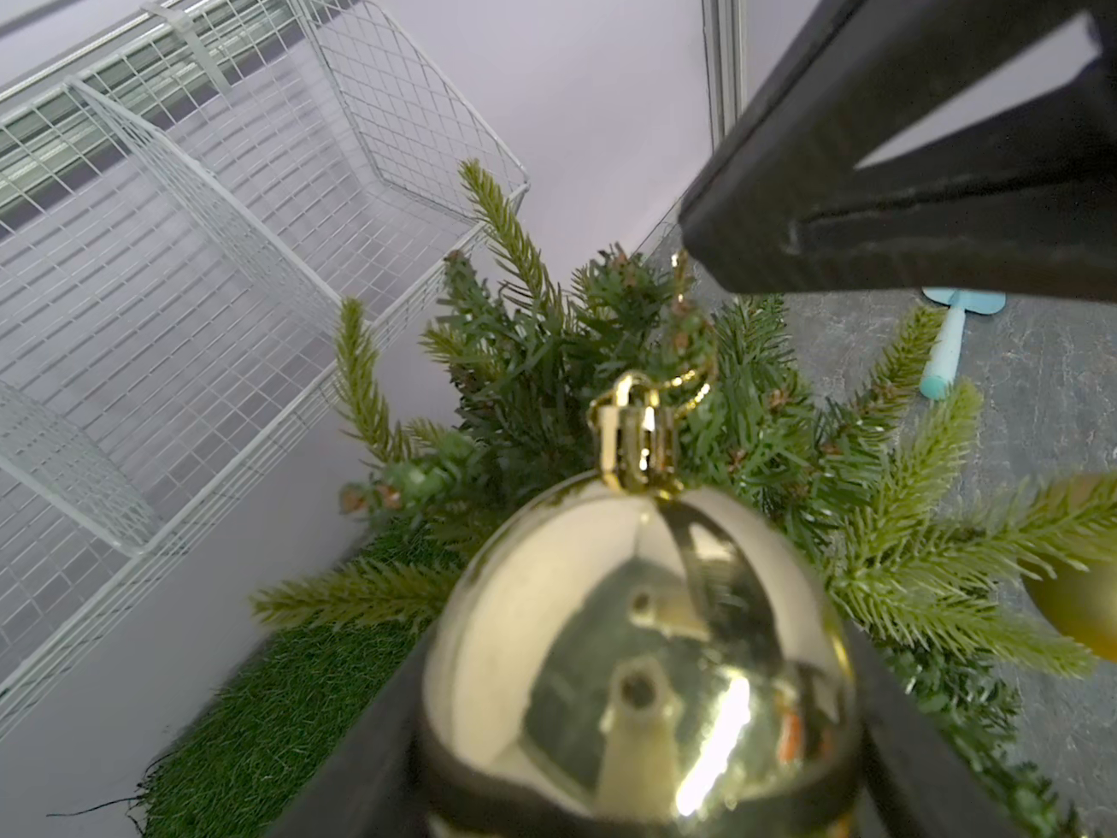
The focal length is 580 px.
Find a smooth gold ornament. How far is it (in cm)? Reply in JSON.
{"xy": [639, 698], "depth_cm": 6.1}
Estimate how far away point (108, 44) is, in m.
0.280
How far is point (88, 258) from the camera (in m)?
0.308
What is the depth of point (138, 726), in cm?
41.1
